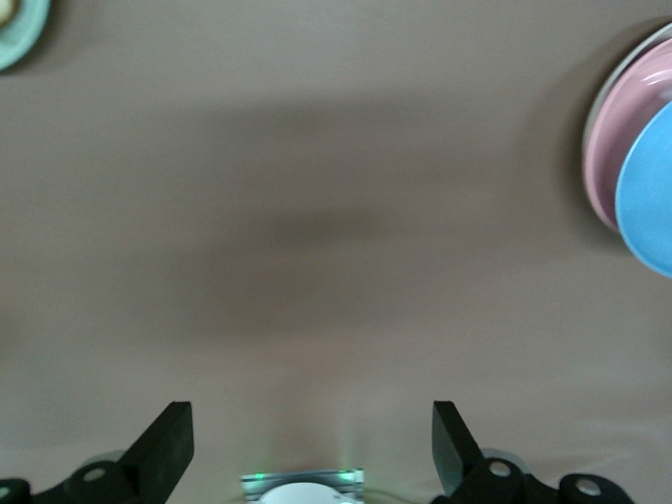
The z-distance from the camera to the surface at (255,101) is 38.4 centimetres.
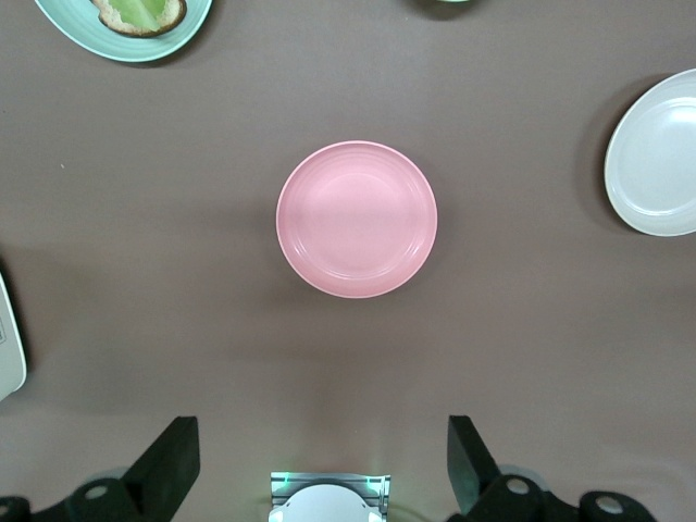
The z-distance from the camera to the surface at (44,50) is 46.9 centimetres.
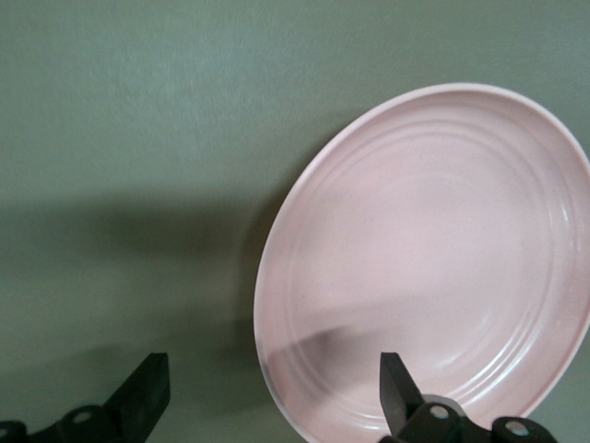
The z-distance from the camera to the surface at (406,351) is 19.6 centimetres.
